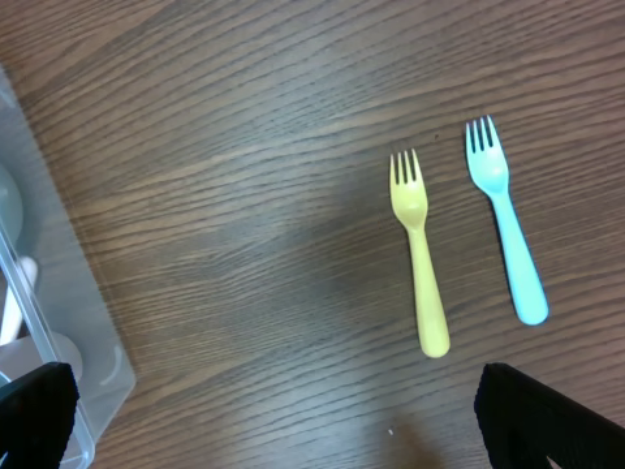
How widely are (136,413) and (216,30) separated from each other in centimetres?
32.7

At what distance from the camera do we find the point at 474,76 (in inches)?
12.29

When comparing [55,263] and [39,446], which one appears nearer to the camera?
[39,446]

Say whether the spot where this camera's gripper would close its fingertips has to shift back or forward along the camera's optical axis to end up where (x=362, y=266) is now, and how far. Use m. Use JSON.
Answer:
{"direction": "forward", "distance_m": 0.241}

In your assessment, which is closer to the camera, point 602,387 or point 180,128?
point 180,128

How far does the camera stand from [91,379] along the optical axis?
0.980 feet

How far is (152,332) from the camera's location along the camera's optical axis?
1.141 ft

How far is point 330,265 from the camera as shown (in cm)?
33.6

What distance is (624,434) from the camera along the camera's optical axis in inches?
2.65

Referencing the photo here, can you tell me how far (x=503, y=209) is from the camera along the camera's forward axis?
31.6 cm

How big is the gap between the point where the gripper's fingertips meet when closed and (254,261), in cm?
24.5

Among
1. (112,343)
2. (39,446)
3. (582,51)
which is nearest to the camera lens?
(39,446)

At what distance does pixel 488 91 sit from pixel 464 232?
102mm

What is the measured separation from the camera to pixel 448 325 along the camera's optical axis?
341 millimetres

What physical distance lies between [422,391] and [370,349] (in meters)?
0.05

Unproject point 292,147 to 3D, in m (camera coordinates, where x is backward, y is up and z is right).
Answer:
(-0.322, 0.066, -0.016)

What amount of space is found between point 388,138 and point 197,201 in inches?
6.08

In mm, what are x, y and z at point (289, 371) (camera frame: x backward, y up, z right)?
(-350, -114, -20)

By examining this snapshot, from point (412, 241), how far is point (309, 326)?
0.344ft

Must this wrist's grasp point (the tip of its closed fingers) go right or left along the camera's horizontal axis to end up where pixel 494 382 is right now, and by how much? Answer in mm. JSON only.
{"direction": "right", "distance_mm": 48}

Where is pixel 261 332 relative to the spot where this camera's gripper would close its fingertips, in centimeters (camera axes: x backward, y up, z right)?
(-25.1, -4.6, -3.3)

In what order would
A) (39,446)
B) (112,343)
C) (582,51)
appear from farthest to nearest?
(112,343) → (582,51) → (39,446)

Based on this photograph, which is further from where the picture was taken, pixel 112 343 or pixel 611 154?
pixel 112 343

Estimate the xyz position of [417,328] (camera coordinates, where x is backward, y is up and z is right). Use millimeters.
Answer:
(-342, -74, 81)

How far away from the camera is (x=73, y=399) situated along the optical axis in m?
0.09

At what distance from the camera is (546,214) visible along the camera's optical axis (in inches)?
12.86

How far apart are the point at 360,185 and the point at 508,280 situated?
0.13 m
